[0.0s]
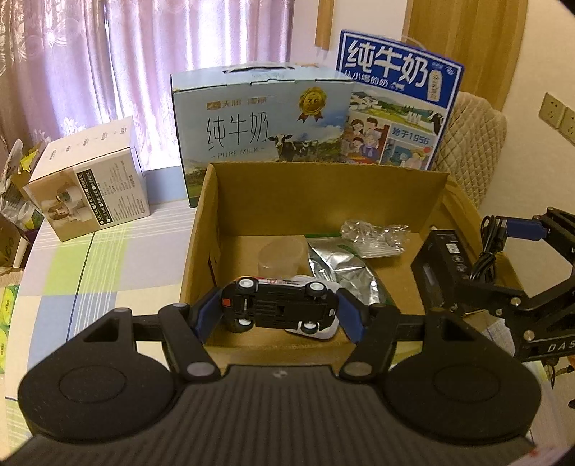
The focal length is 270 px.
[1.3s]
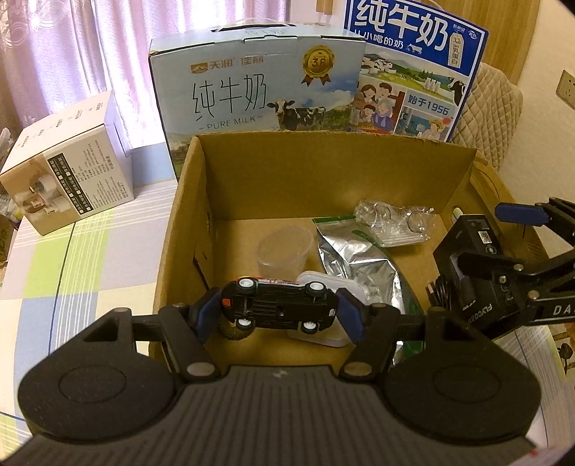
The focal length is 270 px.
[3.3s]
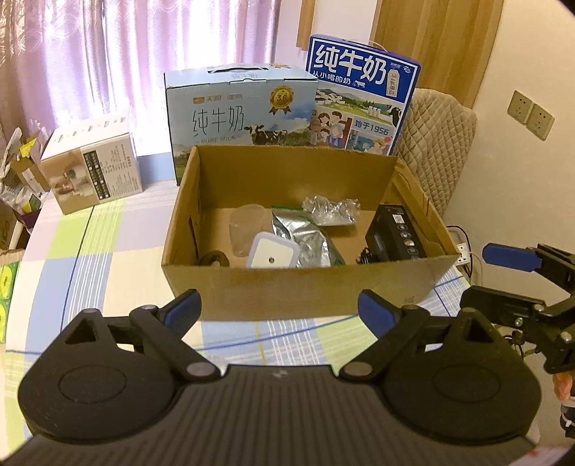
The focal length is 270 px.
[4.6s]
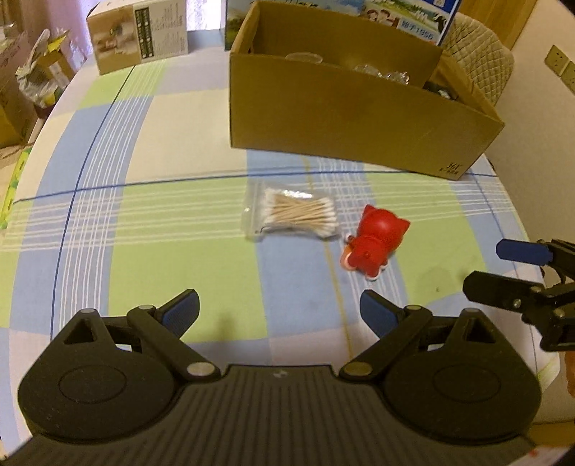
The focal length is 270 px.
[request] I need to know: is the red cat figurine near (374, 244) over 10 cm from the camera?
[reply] yes
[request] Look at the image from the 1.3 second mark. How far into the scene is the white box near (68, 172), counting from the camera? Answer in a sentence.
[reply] Seen from the camera, the white box near (68, 172) lies at a depth of 25.5 cm.
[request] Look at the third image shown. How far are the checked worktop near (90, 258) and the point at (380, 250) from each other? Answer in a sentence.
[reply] Going straight from the checked worktop near (90, 258) to the point at (380, 250) covers 45.5 cm.
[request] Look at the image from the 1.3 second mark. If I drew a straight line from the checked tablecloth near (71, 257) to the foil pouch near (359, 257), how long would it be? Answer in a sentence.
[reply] The checked tablecloth near (71, 257) and the foil pouch near (359, 257) are 35.8 cm apart.
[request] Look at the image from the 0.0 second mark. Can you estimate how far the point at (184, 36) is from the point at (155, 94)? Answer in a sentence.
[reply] The direct distance between the point at (155, 94) and the point at (184, 36) works out to 30.7 cm.
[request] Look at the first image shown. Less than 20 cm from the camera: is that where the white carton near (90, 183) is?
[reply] no
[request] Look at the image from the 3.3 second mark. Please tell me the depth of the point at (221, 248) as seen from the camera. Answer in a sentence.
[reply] From where the picture was taken, the point at (221, 248) is about 39.6 cm away.
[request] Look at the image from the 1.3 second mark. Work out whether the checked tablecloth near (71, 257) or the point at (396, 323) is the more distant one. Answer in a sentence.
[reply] Seen from the camera, of the checked tablecloth near (71, 257) and the point at (396, 323) the further one is the checked tablecloth near (71, 257).
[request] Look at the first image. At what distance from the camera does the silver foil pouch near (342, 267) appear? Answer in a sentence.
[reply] The silver foil pouch near (342, 267) has a depth from the camera of 31.0 cm.
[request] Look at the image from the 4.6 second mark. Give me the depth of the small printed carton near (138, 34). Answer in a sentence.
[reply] Relative to the camera, the small printed carton near (138, 34) sits at a depth of 32.4 cm.
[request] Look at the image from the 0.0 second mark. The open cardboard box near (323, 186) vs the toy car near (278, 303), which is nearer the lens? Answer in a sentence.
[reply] Measured from the camera, the closer of the open cardboard box near (323, 186) and the toy car near (278, 303) is the toy car.
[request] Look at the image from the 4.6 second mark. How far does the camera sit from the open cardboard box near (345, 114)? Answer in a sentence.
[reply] Looking through the camera, the open cardboard box near (345, 114) is about 25.2 cm away.
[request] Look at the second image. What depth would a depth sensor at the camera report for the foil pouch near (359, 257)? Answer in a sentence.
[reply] The foil pouch near (359, 257) appears at a camera distance of 25.5 cm.
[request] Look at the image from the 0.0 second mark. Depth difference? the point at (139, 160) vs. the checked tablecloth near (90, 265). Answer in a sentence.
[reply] The range offset of the point at (139, 160) beyond the checked tablecloth near (90, 265) is 6.4 cm.
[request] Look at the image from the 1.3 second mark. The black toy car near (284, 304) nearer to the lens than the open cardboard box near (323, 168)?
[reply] yes
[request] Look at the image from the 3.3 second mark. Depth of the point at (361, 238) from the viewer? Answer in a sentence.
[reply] From where the picture was taken, the point at (361, 238) is about 44.1 cm away.
